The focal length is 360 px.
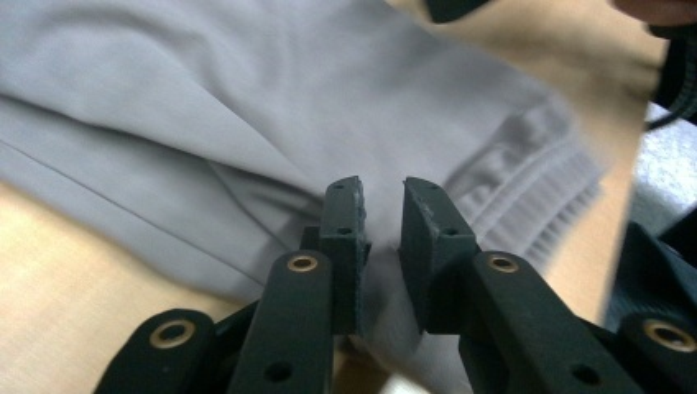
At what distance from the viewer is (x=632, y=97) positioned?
0.690 feet

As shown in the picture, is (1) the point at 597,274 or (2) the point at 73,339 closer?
(2) the point at 73,339

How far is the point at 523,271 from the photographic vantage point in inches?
2.70

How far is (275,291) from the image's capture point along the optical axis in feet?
0.207

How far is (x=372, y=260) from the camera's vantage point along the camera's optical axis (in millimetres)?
104

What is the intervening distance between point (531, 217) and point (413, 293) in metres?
0.064

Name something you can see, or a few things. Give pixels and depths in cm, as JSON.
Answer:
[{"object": "ribbed hem", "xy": [525, 189], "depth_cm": 13.3}]

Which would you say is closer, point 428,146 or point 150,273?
point 150,273

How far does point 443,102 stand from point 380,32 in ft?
0.164

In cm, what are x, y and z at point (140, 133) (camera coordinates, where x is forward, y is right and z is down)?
(11.0, -6.4, -2.0)

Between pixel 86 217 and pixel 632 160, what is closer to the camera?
pixel 86 217

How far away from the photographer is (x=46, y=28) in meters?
0.125

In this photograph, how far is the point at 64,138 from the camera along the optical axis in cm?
10.6

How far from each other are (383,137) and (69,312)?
0.117 metres

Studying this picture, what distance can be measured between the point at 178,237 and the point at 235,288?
0.022 metres

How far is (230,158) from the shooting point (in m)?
0.112

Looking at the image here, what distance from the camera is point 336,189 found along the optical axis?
0.310 feet

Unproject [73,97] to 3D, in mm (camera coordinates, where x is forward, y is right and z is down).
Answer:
(112, -87, -32)
